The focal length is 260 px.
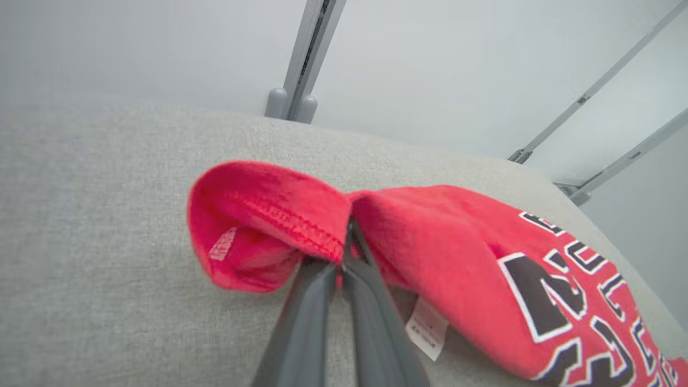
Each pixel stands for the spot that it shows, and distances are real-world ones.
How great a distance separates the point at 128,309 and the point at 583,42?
109.9 cm

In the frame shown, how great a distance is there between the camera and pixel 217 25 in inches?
17.46

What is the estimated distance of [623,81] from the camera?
3.036 feet

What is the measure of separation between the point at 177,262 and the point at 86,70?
508 millimetres

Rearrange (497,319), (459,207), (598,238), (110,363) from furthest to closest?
1. (598,238)
2. (459,207)
3. (497,319)
4. (110,363)

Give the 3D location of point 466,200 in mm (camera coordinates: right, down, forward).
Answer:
(92, 12, 196)

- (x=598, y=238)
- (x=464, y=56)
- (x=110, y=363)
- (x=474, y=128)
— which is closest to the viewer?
(x=110, y=363)

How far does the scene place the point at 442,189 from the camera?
0.670 ft

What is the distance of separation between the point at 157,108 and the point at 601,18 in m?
1.041

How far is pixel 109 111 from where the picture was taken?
20.0 centimetres

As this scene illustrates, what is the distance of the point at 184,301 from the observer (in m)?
0.125

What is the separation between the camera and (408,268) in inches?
4.72

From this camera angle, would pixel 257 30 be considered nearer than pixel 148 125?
No

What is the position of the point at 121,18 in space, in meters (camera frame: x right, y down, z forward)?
(-0.343, -0.256, 0.392)

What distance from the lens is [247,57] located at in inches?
19.64

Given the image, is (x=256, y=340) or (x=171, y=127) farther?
(x=171, y=127)

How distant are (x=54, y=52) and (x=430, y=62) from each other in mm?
715

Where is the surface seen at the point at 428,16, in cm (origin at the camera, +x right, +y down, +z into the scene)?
(17.7, -34.6, 54.3)

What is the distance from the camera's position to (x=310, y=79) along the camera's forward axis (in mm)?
580

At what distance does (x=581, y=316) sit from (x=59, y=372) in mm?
251

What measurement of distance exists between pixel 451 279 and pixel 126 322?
5.77 inches

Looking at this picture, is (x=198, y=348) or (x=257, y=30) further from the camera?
(x=257, y=30)

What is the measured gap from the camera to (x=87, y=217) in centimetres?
13.5
